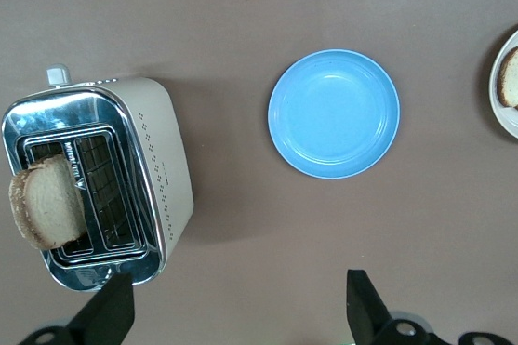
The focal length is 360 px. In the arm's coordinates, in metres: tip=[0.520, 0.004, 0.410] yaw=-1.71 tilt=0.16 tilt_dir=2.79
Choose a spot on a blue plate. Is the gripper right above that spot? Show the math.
Blue plate: pixel (333, 109)
Spot straight below the gripper: (267, 115)
Offset right in the image ≈ 0.103 m
Offset up in the image ≈ 0.010 m
Image right, in the arm's axes = (cos(yaw), sin(yaw)) = (cos(-1.71), sin(-1.71)) = (-0.139, -0.990)
Image up, in the arm's axes = (-sin(yaw), cos(yaw)) = (0.990, -0.139)
Move = offset right · image right + offset up · image up = 0.103 · (-0.139, -0.990) + 0.010 · (0.990, -0.139) = (-0.004, -0.103) m
Target = tip + move = (0.520, 0.004) + (-0.004, -0.103) = (0.516, -0.099) m
Length of the move = √((-0.004)² + (-0.103)²) = 0.103 m
Lined up (within 0.02 m)? 0.103 ≥ 0.02, so no
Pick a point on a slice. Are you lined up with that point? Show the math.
Slice: pixel (46, 202)
Spot straight below the gripper: (267, 115)
Offset right in the image ≈ -0.238 m
Offset up in the image ≈ -0.055 m
Image right, in the arm's axes = (cos(yaw), sin(yaw)) = (cos(-1.71), sin(-1.71)) = (-0.139, -0.990)
Image up, in the arm's axes = (-sin(yaw), cos(yaw)) = (0.990, -0.139)
Move = offset right · image right + offset up · image up = -0.238 · (-0.139, -0.990) + (-0.055) · (0.990, -0.139) = (-0.021, 0.243) m
Target = tip + move = (0.520, 0.004) + (-0.021, 0.243) = (0.499, 0.247) m
Length of the move = √((-0.021)² + 0.243²) = 0.244 m
Lined up (within 0.02 m)? 0.244 ≥ 0.02, so no
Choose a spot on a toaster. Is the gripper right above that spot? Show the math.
Toaster: pixel (114, 128)
Spot straight below the gripper: (267, 115)
Offset right in the image ≈ -0.162 m
Offset up in the image ≈ 0.021 m, after correcting for the viewing angle (in raw pixels, the point is below the landing spot)
Image right, in the arm's axes = (cos(yaw), sin(yaw)) = (cos(-1.71), sin(-1.71)) = (-0.139, -0.990)
Image up, in the arm's axes = (-sin(yaw), cos(yaw)) = (0.990, -0.139)
Move = offset right · image right + offset up · image up = -0.162 · (-0.139, -0.990) + 0.021 · (0.990, -0.139) = (0.043, 0.157) m
Target = tip + move = (0.520, 0.004) + (0.043, 0.157) = (0.563, 0.161) m
Length of the move = √(0.043² + 0.157²) = 0.163 m
Lined up (within 0.02 m)? 0.163 ≥ 0.02, so no
